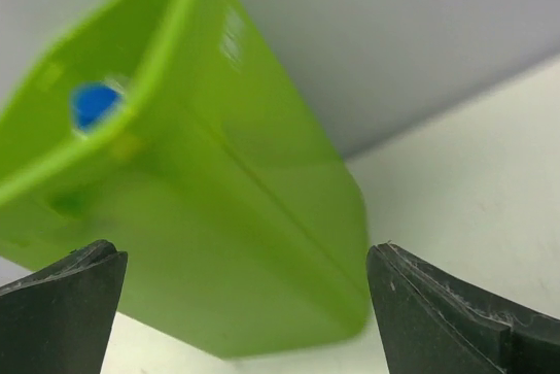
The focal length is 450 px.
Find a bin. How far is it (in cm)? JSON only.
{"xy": [206, 179], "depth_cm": 31.4}
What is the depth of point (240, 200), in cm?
33.9
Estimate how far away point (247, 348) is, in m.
0.54
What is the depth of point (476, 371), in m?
0.08
